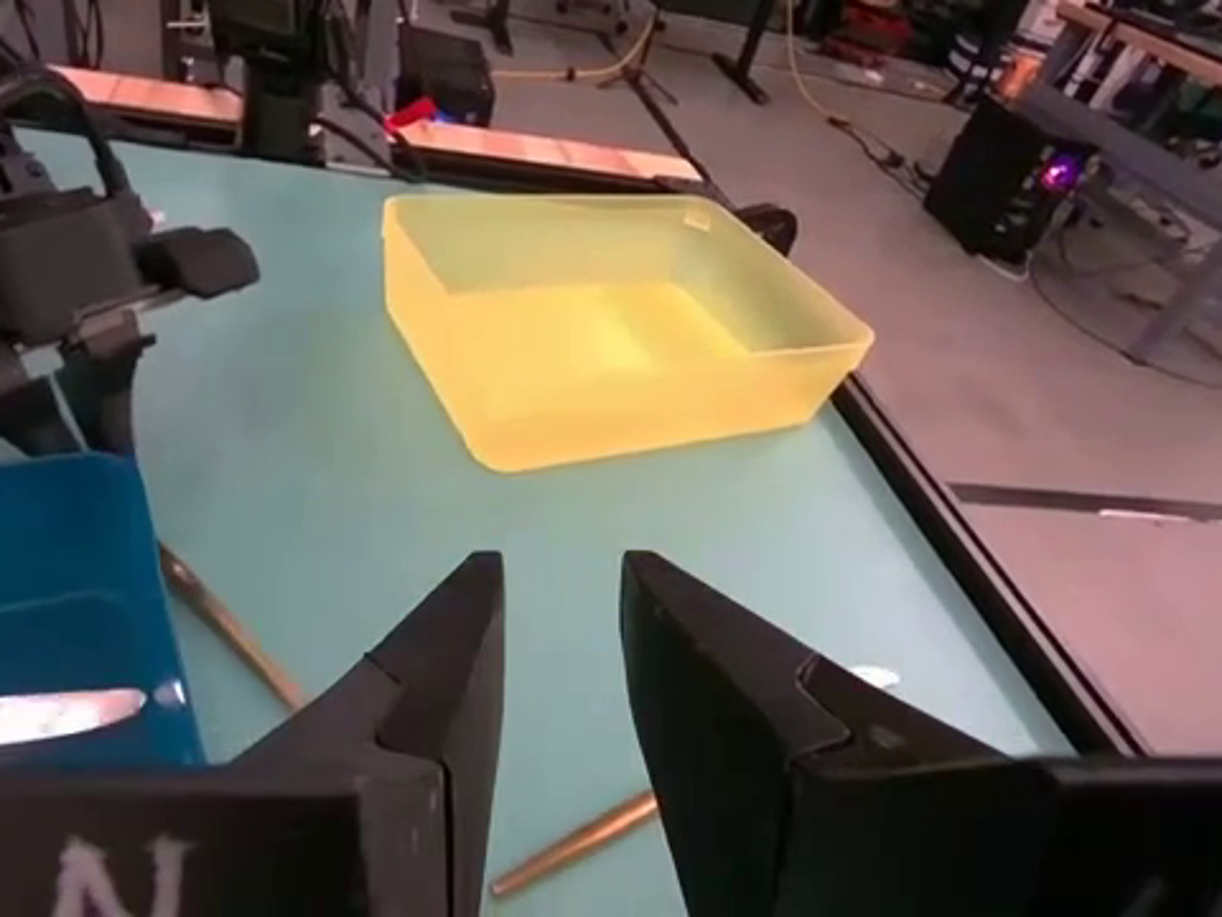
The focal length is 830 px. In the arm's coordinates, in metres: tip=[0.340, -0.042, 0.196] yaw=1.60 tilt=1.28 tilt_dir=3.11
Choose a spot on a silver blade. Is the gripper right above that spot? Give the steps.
Silver blade: at (24, 717)
Where the gripper would land: below the image
Offset right in the image ≈ -0.137 m
Offset up in the image ≈ 0.090 m
Image right, in the arm's axes = (cos(yaw), sin(yaw)) = (cos(1.60), sin(1.60)) = (-0.029, 1.000)
Image up, in the arm's axes = (-sin(yaw), cos(yaw)) = (-1.000, -0.029)
Move = offset right · image right + offset up · image up = -0.137 · (-0.029, 1.000) + 0.090 · (-1.000, -0.029) = (-0.086, -0.140) m
Goal = tip + move = (0.340, -0.042) + (-0.086, -0.140) = (0.254, -0.182) m
Distance to move = √((-0.086)² + (-0.140)²) = 0.164 m
Lined up (within 0.02 m)? 0.164 ≥ 0.02, so no
